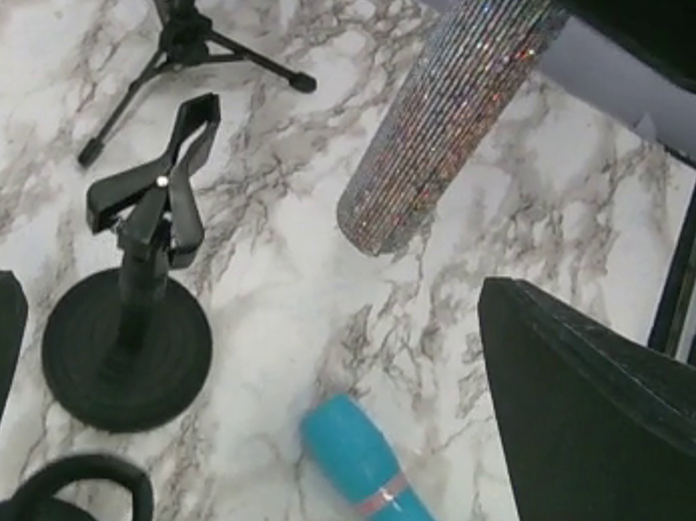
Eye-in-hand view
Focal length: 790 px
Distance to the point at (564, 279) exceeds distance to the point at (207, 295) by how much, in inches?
3.9in
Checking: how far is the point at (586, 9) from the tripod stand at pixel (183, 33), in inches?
15.4in
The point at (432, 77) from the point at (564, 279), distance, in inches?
15.5in
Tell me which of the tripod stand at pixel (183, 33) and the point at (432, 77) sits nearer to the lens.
The point at (432, 77)
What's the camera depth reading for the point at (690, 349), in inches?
25.9in
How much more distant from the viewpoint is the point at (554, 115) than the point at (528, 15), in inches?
17.9in
